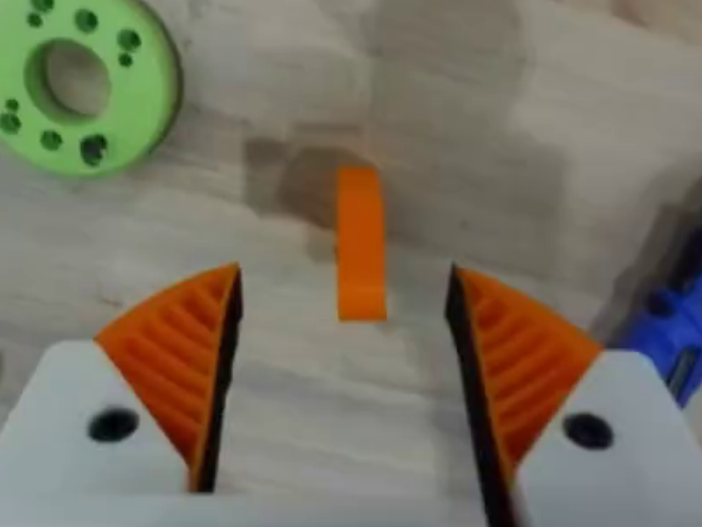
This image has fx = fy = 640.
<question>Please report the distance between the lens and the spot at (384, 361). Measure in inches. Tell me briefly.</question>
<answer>About 14.6 inches from the camera.</answer>
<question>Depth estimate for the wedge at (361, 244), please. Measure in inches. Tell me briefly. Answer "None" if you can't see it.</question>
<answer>Approximately 10.4 inches.</answer>
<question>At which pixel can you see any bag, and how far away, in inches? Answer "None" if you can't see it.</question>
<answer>None</answer>
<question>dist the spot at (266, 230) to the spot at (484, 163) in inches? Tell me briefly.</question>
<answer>It's about 4.5 inches.</answer>
